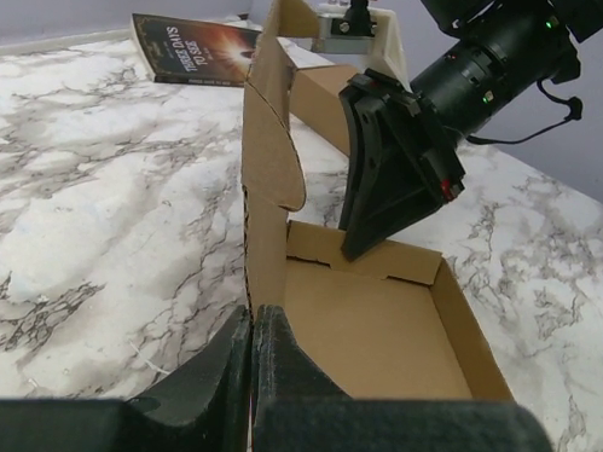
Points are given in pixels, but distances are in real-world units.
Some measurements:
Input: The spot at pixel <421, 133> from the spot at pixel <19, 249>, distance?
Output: 27.8cm
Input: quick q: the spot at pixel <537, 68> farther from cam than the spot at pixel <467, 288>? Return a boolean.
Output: False
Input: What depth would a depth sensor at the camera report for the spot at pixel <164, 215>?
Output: 37.5cm
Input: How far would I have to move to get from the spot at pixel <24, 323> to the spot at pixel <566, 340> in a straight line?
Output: 40.7cm
